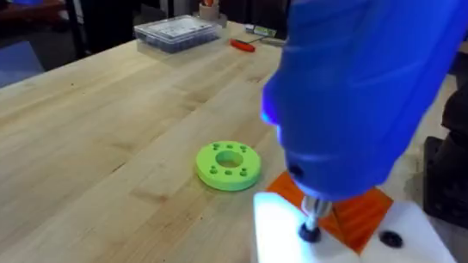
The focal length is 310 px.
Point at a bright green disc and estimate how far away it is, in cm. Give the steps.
Pixel: (228, 160)
Opposite edges: (196, 165), (260, 165)
Size in the image = 260 − 196 = 64 px
Physical size ≈ 8.4 cm
Distance from the camera = focal length × physical size / size in the image = 310 × 8.4 / 64 = 40.7 cm
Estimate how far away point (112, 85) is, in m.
0.596
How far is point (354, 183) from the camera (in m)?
0.129
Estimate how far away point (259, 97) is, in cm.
62.1
